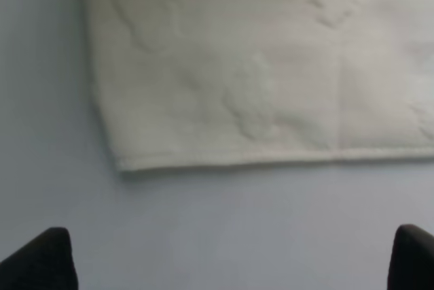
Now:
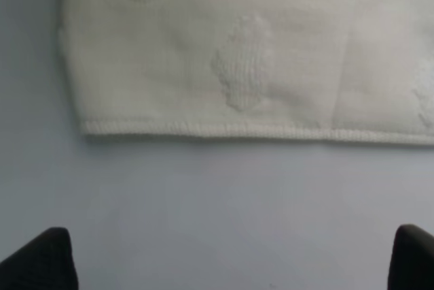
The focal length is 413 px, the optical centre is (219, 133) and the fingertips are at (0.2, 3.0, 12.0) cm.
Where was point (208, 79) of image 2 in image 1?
[221, 113]
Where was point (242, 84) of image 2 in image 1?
[252, 115]
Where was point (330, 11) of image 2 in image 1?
[318, 41]
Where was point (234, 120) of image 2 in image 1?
[249, 148]
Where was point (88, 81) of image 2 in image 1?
[118, 124]
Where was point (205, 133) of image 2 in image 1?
[225, 161]
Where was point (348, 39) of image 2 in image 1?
[339, 65]
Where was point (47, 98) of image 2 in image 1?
[86, 142]
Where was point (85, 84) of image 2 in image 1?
[116, 126]
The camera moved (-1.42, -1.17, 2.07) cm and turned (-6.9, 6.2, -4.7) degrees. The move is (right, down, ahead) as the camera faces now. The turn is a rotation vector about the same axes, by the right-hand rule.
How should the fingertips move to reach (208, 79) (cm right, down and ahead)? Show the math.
Match in image 1: (221, 113)
Lens distortion: small
With the camera's turn undone = (221, 113) rotated by (6.9, -6.2, 4.7) degrees = (180, 61)
Parallax in x = 180 - 208 = -28 px
Pixels from centre = 180 - 219 = -39 px
Depth = (focal length * move right - pixels from centre * move ahead) / parallax = (413 * (-1.42) - (-39) * 2.07) / (-28) = (-586.46 - (-80.73)) / (-28) = -505.73 / (-28) = 18.1 cm
Right of the camera = (x - centre x) * depth / focal length = (208 - 219) * 18.1 / 413 = -0.5 cm
Down from the camera = (y - centre y) * depth / focal length = (79 - 133) * 18.1 / 413 = -2.4 cm
Offset = (right, down, depth) - fingertips = (-0.5, -2.4, 18.1) - (0.2, 3.0, 12.0) = (-0.7, -5.4, 6.1) cm
Between the fingers? no
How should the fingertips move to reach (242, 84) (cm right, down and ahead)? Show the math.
Match in image 1: (252, 115)
Lens distortion: small
With the camera's turn undone = (252, 115) rotated by (6.9, -6.2, 4.7) degrees = (211, 66)
Parallax in x = 211 - 242 = -31 px
Pixels from centre = 211 - 219 = -8 px
Depth = (focal length * move right - pixels from centre * move ahead) / parallax = (413 * (-1.42) - (-8) * 2.07) / (-31) = (-586.46 - (-16.56)) / (-31) = -569.9 / (-31) = 18.4 cm
Right of the camera = (x - centre x) * depth / focal length = (242 - 219) * 18.4 / 413 = 1.0 cm
Down from the camera = (y - centre y) * depth / focal length = (84 - 133) * 18.4 / 413 = -2.2 cm
Offset = (right, down, depth) - fingertips = (1.0, -2.2, 18.4) - (0.2, 3.0, 12.0) = (0.8, -5.2, 6.4) cm
Between the fingers? no
